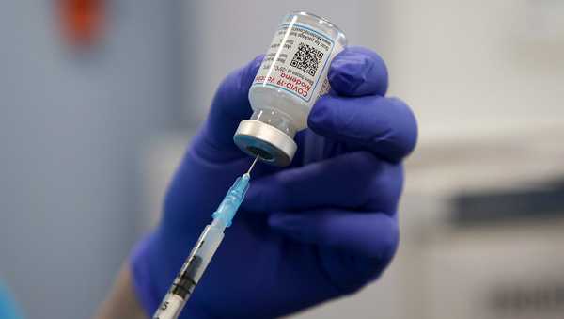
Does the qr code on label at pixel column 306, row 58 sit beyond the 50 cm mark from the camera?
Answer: No.
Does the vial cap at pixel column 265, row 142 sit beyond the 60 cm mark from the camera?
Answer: No.
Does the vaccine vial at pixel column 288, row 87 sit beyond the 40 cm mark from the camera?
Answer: No.
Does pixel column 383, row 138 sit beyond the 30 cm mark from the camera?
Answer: Yes.
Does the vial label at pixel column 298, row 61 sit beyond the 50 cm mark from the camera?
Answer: No.
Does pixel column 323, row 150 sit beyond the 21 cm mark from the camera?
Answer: Yes.
